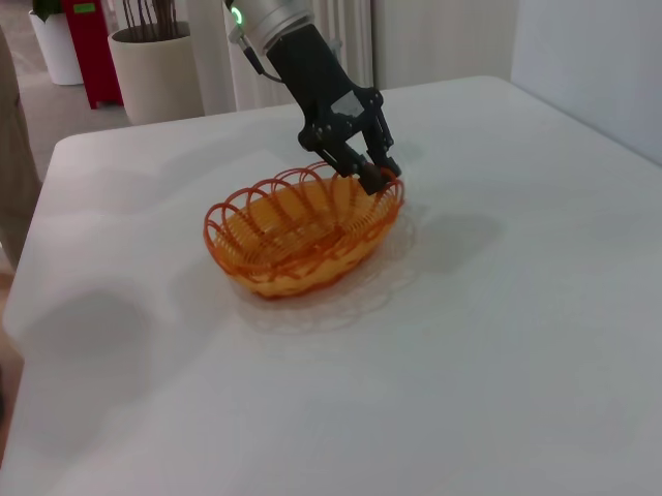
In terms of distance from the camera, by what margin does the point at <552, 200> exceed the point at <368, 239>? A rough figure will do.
Along the optical axis, the point at <552, 200> is offset behind the point at <368, 239> by 9 centimeters.

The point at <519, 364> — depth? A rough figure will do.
The picture puts the point at <519, 364> at a depth of 38 centimeters.

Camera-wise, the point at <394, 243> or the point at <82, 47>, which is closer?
Checking the point at <394, 243> against the point at <82, 47>, the one with less depth is the point at <394, 243>.

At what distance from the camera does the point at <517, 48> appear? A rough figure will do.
Seen from the camera, the point at <517, 48> lies at a depth of 81 centimeters.

